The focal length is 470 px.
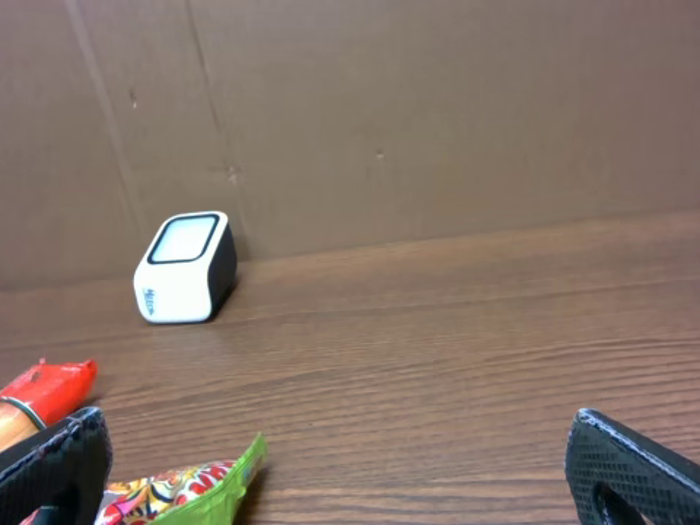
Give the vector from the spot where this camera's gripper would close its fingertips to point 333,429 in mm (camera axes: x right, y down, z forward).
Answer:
(-9, 88, 253)

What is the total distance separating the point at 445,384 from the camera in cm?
37.3

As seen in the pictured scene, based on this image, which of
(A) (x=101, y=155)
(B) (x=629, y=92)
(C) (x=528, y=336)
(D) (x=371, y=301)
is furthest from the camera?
(A) (x=101, y=155)

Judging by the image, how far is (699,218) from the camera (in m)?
0.570

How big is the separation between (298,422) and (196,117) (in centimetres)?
40.5

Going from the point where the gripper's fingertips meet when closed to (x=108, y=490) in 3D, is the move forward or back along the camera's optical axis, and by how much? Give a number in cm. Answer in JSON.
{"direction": "forward", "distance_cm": 14.4}

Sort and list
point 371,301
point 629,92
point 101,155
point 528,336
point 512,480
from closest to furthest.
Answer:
point 512,480 < point 528,336 < point 371,301 < point 629,92 < point 101,155

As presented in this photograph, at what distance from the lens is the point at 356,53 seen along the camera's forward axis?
0.545 m

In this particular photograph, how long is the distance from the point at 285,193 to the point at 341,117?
122mm

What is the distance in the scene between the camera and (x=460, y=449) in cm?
31.5

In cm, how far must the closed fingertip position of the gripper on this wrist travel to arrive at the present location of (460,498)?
22.6

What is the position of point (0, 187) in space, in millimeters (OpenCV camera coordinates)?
(-481, -103, 630)

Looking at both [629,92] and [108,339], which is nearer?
[108,339]

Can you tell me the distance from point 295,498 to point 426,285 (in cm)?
28.0

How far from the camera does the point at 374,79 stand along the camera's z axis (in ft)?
1.822

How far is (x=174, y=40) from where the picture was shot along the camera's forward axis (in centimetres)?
54.5

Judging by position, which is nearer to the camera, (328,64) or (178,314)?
(178,314)

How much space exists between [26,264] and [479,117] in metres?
0.665

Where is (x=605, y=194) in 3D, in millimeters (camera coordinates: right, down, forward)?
(322, -86, 603)

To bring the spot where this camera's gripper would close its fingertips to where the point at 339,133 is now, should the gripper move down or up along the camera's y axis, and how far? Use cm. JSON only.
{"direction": "up", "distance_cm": 19.4}

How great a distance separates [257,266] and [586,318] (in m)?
0.396

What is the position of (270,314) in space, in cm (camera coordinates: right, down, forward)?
(-8.7, 5.6, 51.3)

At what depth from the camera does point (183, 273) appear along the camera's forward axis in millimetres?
499

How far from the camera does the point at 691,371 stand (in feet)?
1.141

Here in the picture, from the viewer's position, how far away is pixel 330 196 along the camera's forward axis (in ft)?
2.029
